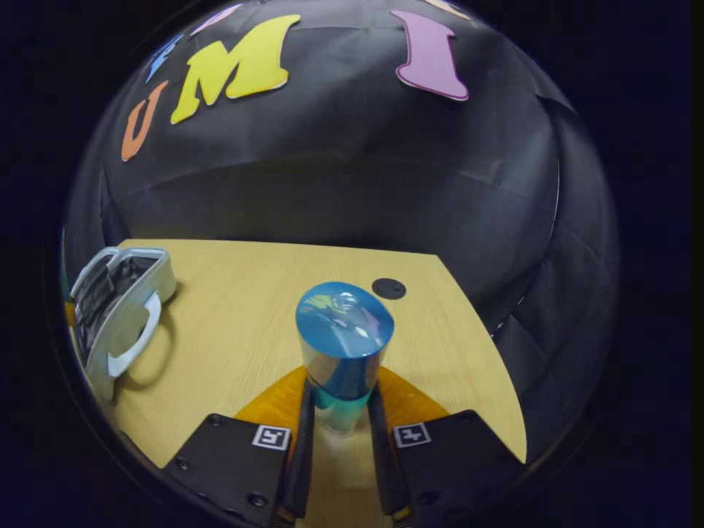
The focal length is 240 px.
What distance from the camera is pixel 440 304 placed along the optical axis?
0.377m

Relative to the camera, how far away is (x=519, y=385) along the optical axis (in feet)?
1.929

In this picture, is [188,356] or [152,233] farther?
[152,233]

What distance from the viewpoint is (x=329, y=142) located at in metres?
0.462

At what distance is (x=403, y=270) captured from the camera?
46.5cm

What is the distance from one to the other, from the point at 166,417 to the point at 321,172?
1.834 feet

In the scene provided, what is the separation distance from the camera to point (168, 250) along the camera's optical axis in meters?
0.474

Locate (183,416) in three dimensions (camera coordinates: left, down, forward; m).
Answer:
(0.171, 0.173, 0.149)

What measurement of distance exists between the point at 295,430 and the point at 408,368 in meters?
0.217

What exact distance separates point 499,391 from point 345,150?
0.559m

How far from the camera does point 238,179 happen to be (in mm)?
496

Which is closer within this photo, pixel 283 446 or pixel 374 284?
pixel 283 446

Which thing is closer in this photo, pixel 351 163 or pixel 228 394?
pixel 228 394

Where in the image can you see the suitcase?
(122, 314)

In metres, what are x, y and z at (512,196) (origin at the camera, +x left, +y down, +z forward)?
(-0.437, -0.217, 0.526)

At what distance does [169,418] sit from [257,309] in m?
0.218

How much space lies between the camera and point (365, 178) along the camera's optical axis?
0.507m

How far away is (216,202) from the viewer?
0.525 meters
